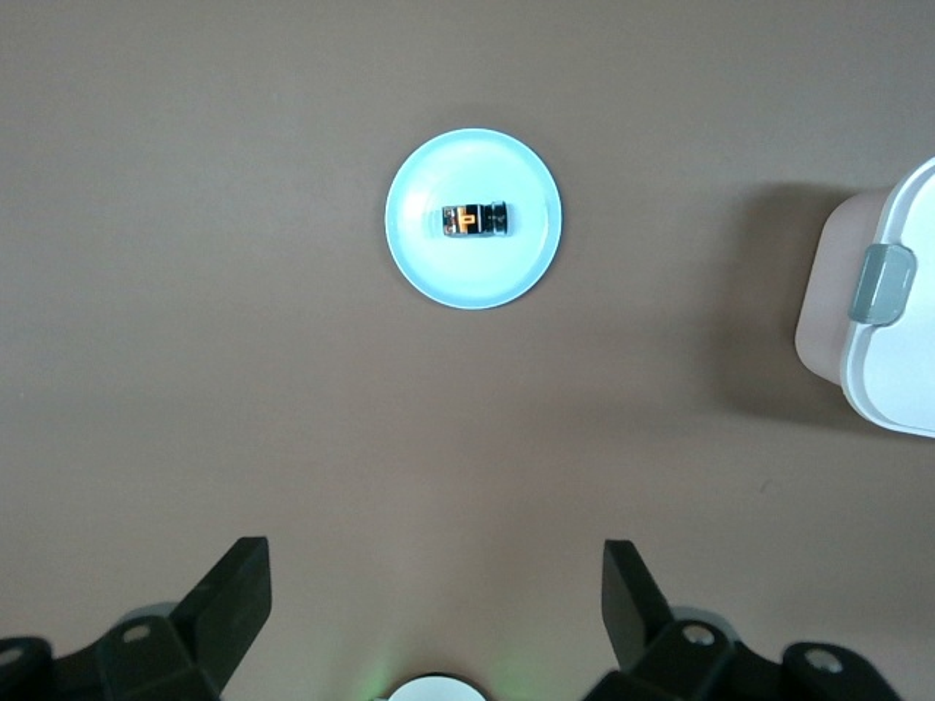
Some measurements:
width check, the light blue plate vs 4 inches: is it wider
yes
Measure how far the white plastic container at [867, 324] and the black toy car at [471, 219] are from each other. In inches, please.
Roughly 14.4 inches in a straight line.
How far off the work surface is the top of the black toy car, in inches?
Its top is 1.5 inches up.
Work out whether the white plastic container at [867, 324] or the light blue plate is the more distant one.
Farther: the light blue plate
